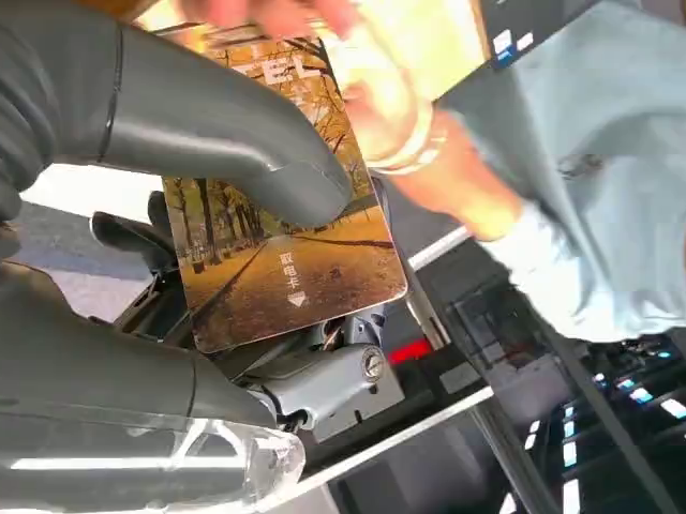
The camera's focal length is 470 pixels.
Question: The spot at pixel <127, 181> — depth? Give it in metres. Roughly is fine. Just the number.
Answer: 0.41

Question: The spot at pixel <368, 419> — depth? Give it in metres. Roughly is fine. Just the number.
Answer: 0.91

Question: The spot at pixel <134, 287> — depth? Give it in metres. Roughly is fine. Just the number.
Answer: 2.00

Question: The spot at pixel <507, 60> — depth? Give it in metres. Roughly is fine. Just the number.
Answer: 0.48

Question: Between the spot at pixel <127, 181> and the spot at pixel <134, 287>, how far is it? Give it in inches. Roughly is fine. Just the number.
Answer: 69

